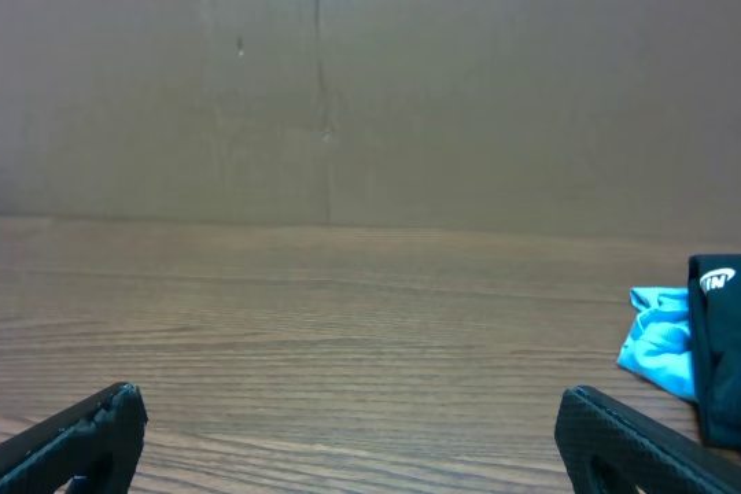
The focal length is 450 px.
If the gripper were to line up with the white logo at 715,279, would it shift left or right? right
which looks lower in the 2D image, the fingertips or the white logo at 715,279 the fingertips
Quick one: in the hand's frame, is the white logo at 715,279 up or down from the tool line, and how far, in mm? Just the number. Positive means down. 99
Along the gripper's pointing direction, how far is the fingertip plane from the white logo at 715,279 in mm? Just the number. 239
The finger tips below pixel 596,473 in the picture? no
